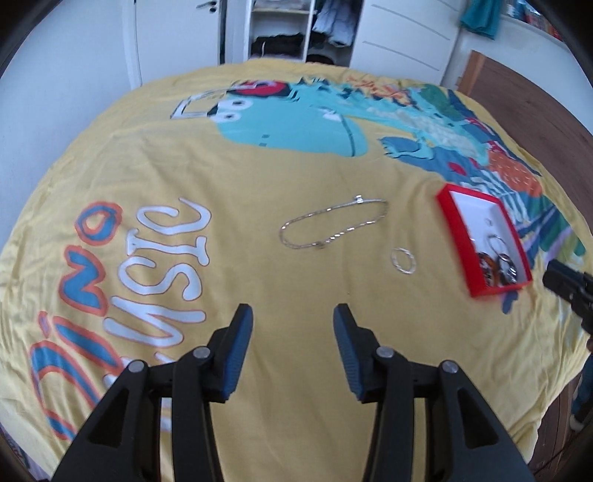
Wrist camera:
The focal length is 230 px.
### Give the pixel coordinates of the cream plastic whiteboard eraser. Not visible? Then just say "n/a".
n/a

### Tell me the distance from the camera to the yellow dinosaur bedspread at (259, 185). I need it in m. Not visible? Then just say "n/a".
0.322m

